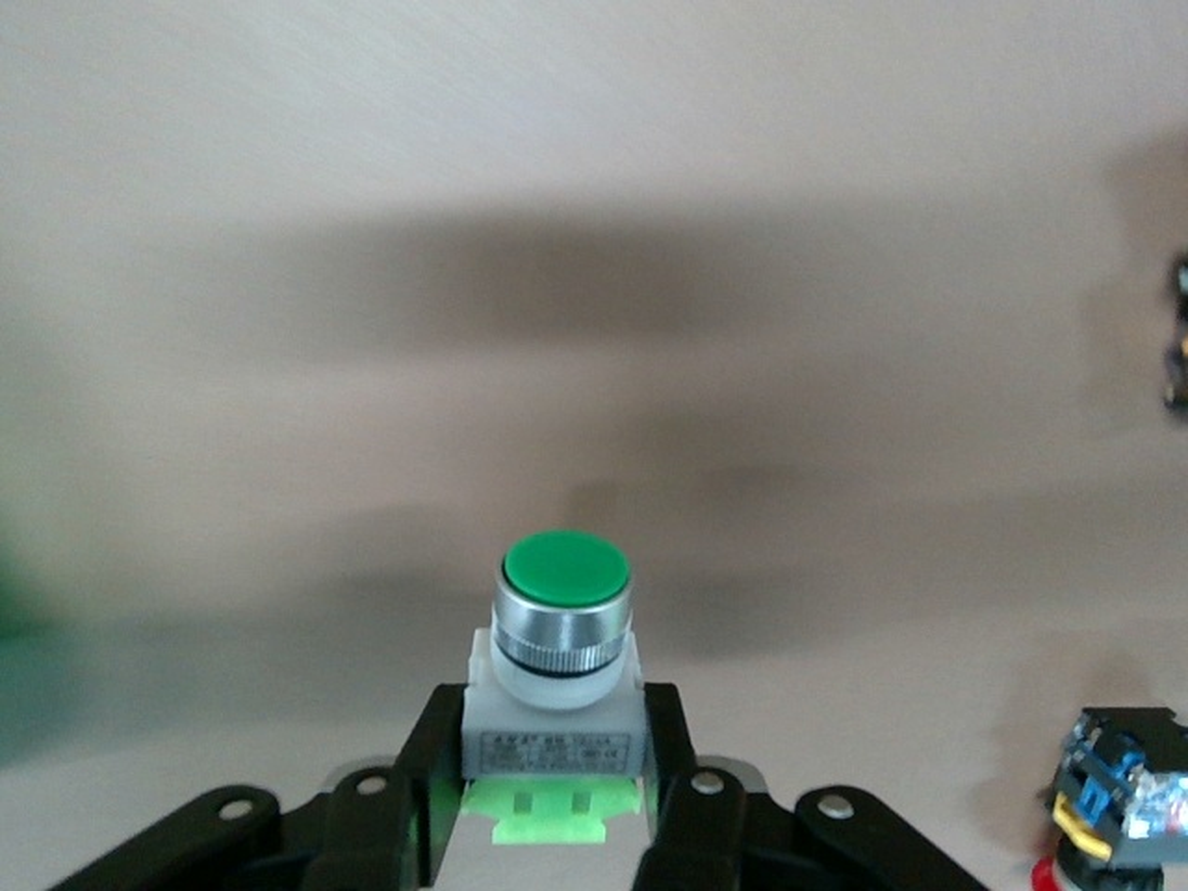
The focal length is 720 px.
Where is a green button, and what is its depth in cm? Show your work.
Location: (567, 570)
Endpoints: (503, 569), (628, 569)
Span in pixels = 628 - 503 = 125 px
Actual span ~ 2.4 cm
Depth = focal length * actual span / span in pixels = 720 * 2.4 / 125 = 13.8 cm
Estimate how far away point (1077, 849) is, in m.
0.242
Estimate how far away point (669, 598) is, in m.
0.206
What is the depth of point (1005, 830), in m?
0.262
